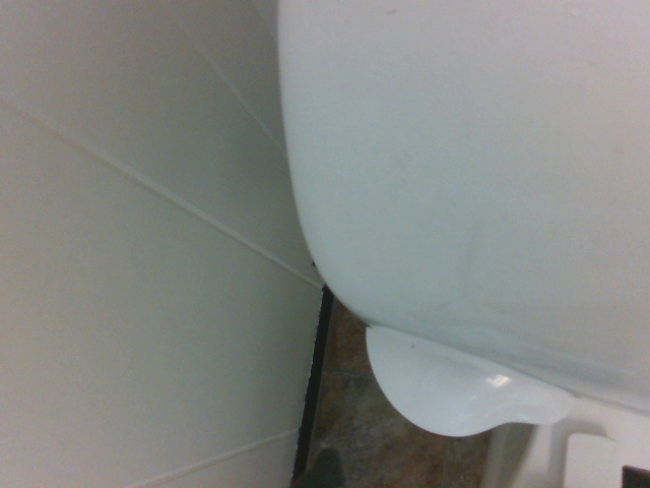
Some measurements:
[request] Compared with the point at x=163, y=318, is the point at x=611, y=350 farther from the camera?
[reply] No
[request] From where this photo was taken, how far away is the point at x=236, y=382, in m? Leave out the unit.
[reply] 0.562
[request] Estimate the distance between the camera and the point at x=355, y=261. Report lengths in m. Leave out the unit.
[reply] 0.168
[request] Tell me if the point at x=564, y=76 is farther away than the point at x=465, y=373.
[reply] No
[request] Estimate depth: the point at x=240, y=390. Report lengths in m. Leave out the unit.
[reply] 0.575
[request] Estimate, in the real 3D scene, the distance from the point at x=240, y=390 to the point at x=465, y=373. Report lengths in m. Leave out the unit.
[reply] 0.408
